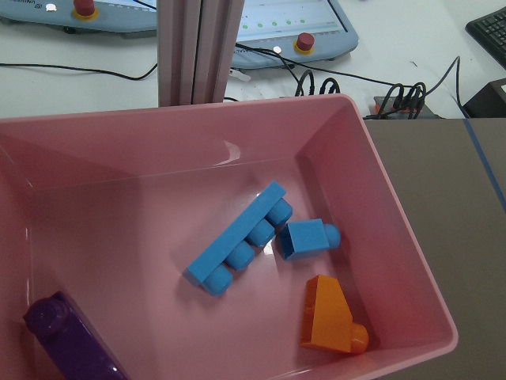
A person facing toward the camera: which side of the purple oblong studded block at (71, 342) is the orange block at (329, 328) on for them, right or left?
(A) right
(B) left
B
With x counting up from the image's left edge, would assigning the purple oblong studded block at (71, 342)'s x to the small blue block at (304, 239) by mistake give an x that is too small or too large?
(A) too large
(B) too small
B
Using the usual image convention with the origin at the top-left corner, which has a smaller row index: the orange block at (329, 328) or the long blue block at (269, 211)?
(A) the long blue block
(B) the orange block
A
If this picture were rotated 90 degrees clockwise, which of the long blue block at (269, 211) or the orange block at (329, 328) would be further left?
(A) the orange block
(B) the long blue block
A
